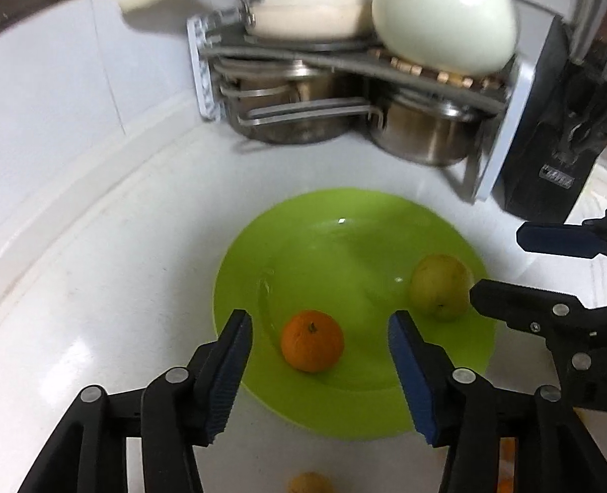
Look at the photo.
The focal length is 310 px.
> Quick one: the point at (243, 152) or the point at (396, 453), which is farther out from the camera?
the point at (243, 152)
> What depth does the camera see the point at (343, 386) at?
about 0.19 m
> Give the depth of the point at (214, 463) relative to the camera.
about 0.16 m
